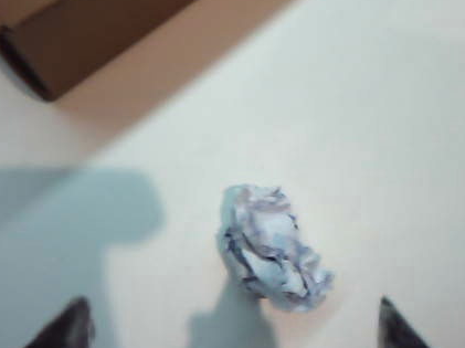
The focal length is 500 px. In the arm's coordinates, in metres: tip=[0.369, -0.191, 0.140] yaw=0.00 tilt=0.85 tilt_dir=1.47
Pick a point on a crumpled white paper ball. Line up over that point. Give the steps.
Crumpled white paper ball: at (273, 245)
Going straight down, the gripper lands at: (221, 304)
Gap right in the image ~ 0.017 m
Gap up in the image ~ 0.021 m
Image right, in the arm's axes = (cos(yaw), sin(yaw)) = (cos(0.00), sin(0.00)) = (1.000, 0.000)
Image up, in the arm's axes = (-sin(yaw), cos(yaw)) = (0.000, 1.000)
Move = gap right * image right + gap up * image up = 0.017 * (1.000, 0.000) + 0.021 * (0.000, 1.000) = (0.017, 0.021) m
New position = tip + move = (0.369, -0.191) + (0.017, 0.021) = (0.386, -0.170) m
Distance to move = sqrt(0.017**2 + 0.021**2) = 0.027 m
Lined up before the move (within 0.02 m)? 0.027 >= 0.02, so no
